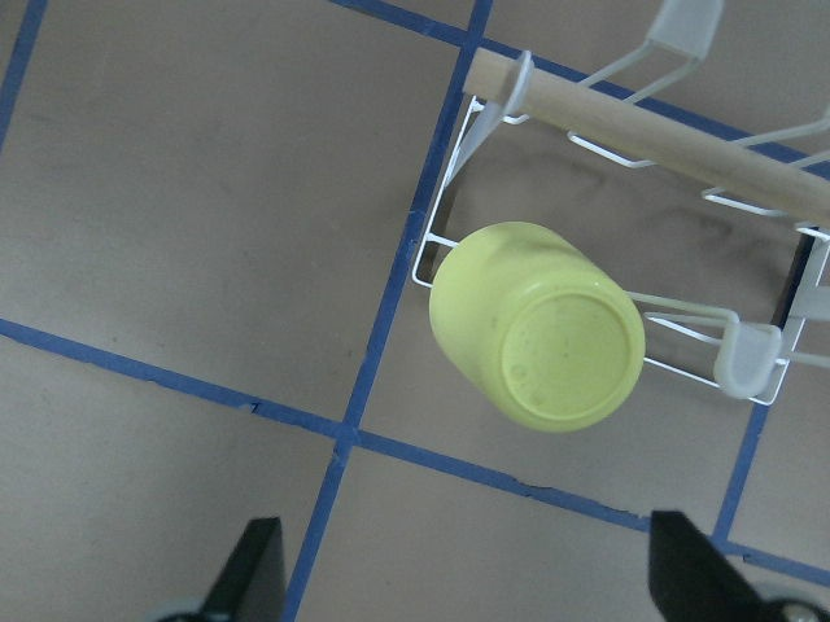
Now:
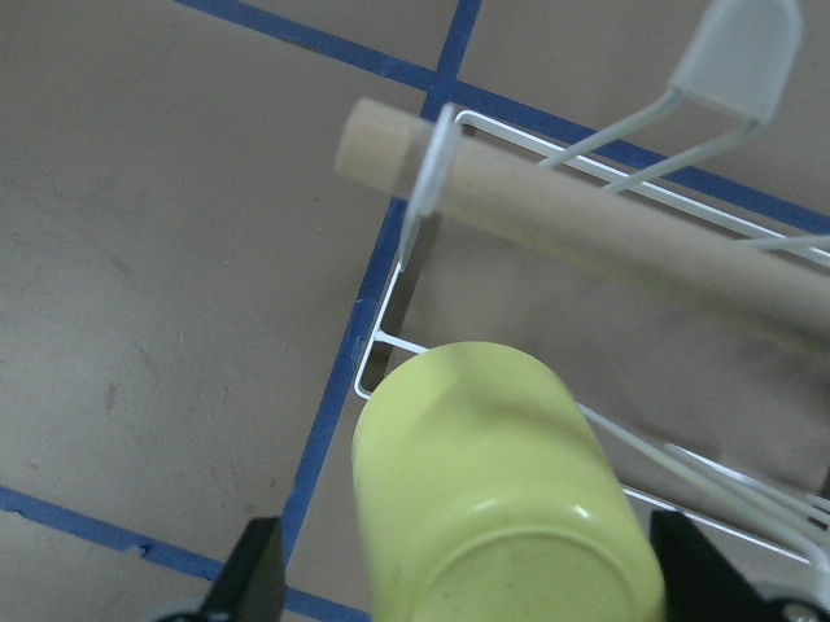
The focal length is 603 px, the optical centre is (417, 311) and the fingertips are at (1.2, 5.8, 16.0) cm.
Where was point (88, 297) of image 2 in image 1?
[202, 214]
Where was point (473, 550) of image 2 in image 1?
[537, 305]
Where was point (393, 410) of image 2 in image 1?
[467, 258]
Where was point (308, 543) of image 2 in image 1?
[377, 397]
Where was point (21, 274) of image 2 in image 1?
[150, 197]
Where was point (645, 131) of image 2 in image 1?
[629, 70]
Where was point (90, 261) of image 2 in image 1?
[202, 186]
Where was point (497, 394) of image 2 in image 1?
[537, 241]
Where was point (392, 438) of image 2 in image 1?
[473, 274]
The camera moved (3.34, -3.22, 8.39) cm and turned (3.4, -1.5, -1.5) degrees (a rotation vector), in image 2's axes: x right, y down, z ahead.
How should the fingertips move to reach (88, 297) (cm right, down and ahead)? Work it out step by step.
Match in image 1: (202, 214)
Lens distortion: small
Without the rotation = (202, 214) rotated by (-3.4, 1.5, 1.5) degrees = (223, 246)
Parallax in x = 223 - 88 = 135 px
Pixels from centre = 223 - 417 = -194 px
Depth = (focal length · move right - pixels from centre · move ahead) / parallax = (603 · 3.34 - (-194) · 8.39) / 135 = (2014.02 - (-1627.66)) / 135 = 3641.68 / 135 = 27.0 cm
Right of the camera = (x - centre x) · depth / focal length = (88 - 417) · 27.0 / 603 = -14.7 cm
Down from the camera = (y - centre y) · depth / focal length = (297 - 311) · 27.0 / 603 = -0.6 cm
Offset = (right, down, depth) - fingertips = (-14.7, -0.6, 27.0) - (1.2, 5.8, 16.0) = (-15.9, -6.4, 11.0) cm
Between the fingers? no
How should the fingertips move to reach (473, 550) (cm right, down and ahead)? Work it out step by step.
Match in image 1: (537, 305)
Lens distortion: small
Without the rotation = (537, 305) rotated by (-3.4, 1.5, 1.5) degrees = (553, 344)
Parallax in y = 344 - 550 = -206 px
Pixels from centre = 344 - 311 = 33 px
Depth = (focal length · move down - pixels from centre · move ahead) / parallax = (603 · (-3.22) - 33 · 8.39) / (-206) = (-1941.66 - 276.87) / (-206) = -2218.53 / (-206) = 10.8 cm
Right of the camera = (x - centre x) · depth / focal length = (473 - 417) · 10.8 / 603 = 1.0 cm
Down from the camera = (y - centre y) · depth / focal length = (550 - 311) · 10.8 / 603 = 4.3 cm
Offset = (right, down, depth) - fingertips = (1.0, 4.3, 10.8) - (1.2, 5.8, 16.0) = (-0.2, -1.5, -5.2) cm
Between the fingers? no
